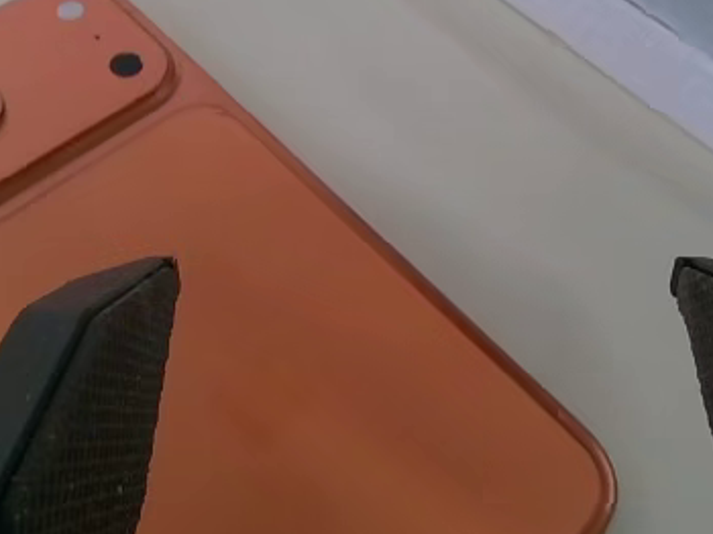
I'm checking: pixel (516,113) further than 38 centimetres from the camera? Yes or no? No.
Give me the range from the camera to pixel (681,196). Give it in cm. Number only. 18.9
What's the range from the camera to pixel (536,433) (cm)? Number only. 14.9
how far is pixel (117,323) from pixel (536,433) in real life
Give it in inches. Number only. 3.6
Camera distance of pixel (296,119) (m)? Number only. 0.184
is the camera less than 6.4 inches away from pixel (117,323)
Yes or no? Yes.
